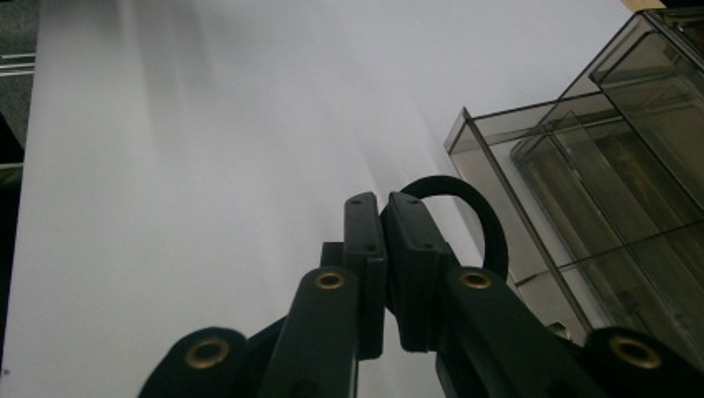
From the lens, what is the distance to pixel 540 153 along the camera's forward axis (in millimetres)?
213

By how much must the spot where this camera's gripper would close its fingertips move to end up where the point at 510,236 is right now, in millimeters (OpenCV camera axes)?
(62, 10, 47)

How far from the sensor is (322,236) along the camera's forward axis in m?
0.190

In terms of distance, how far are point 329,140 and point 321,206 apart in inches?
1.84

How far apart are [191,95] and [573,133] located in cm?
22.1

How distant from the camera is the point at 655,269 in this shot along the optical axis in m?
0.164

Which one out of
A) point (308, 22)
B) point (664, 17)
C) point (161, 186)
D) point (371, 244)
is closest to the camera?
point (371, 244)

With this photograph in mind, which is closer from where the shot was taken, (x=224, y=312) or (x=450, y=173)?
(x=224, y=312)

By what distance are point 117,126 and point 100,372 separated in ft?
0.426

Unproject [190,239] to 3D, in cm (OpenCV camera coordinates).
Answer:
(-8.0, 2.0, 17.9)

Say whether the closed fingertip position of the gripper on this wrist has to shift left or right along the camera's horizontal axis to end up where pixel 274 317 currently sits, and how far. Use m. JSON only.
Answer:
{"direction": "left", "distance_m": 0.044}

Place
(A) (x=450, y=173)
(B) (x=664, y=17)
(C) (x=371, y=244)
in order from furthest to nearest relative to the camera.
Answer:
(A) (x=450, y=173)
(B) (x=664, y=17)
(C) (x=371, y=244)

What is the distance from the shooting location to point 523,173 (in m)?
0.229

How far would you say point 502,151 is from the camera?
0.786 ft

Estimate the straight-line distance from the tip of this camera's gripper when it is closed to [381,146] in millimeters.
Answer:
121

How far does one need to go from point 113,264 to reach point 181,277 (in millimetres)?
32

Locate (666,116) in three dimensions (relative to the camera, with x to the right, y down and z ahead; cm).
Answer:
(13.2, -3.4, 15.0)

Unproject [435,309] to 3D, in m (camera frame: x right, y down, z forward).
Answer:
(0.017, 0.023, 0.074)

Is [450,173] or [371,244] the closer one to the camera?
[371,244]

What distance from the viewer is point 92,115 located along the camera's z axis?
0.205 meters

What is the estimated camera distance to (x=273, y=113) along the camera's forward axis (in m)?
0.226

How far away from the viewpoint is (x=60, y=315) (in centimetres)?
15.5

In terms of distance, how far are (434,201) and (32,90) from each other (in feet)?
0.811

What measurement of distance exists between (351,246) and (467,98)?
0.709 ft

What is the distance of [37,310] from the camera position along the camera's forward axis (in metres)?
0.154

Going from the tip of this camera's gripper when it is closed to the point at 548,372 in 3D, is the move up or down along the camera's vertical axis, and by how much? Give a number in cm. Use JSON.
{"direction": "down", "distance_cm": 1.6}

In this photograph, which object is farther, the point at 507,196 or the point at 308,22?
the point at 308,22
